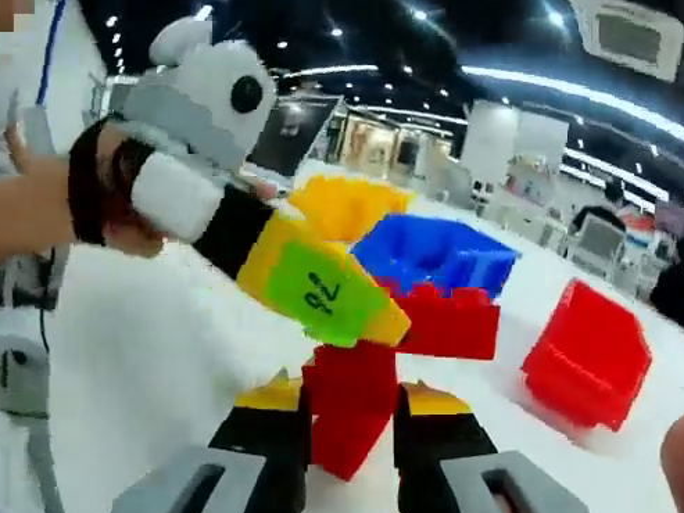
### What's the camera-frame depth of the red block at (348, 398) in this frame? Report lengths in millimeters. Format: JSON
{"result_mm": 101}

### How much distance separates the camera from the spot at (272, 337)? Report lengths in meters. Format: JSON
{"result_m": 0.209}

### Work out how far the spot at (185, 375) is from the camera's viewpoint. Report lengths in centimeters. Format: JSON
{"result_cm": 15.1}

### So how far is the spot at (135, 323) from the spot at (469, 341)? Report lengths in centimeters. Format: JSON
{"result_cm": 21.3}

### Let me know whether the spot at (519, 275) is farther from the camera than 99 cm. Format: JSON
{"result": false}

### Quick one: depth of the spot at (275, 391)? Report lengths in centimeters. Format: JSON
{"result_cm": 9.3}

